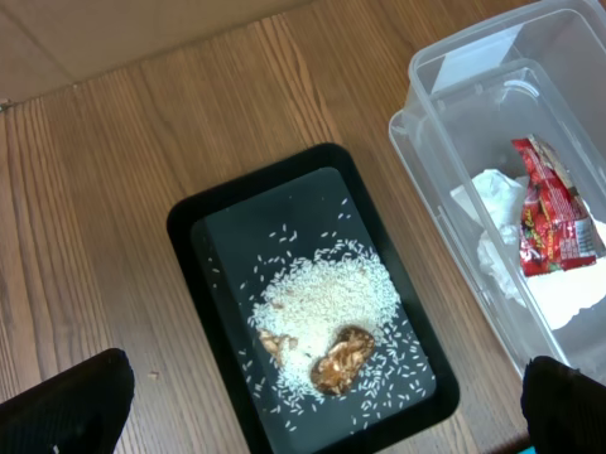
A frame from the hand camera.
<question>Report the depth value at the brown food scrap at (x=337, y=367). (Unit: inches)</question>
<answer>15.0 in</answer>
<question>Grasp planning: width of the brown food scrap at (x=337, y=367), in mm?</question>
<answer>34 mm</answer>
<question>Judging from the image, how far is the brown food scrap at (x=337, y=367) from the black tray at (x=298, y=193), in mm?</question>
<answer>175 mm</answer>
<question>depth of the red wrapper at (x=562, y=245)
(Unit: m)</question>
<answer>0.359 m</answer>
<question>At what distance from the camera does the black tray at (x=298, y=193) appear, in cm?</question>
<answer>42.3 cm</answer>
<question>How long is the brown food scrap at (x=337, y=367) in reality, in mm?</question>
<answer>69 mm</answer>
